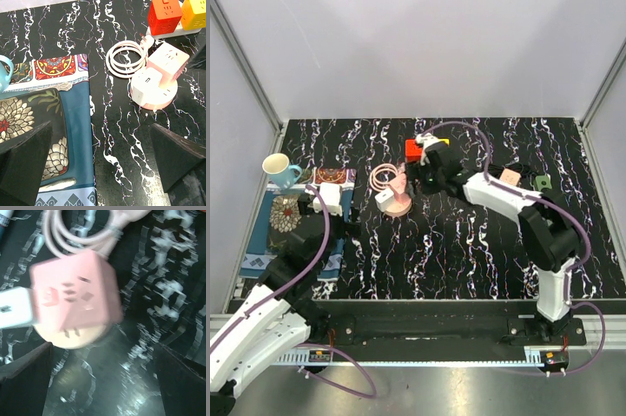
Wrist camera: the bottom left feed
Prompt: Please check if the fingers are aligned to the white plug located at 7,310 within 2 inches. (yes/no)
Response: no

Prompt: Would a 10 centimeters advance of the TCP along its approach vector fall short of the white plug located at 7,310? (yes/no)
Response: no

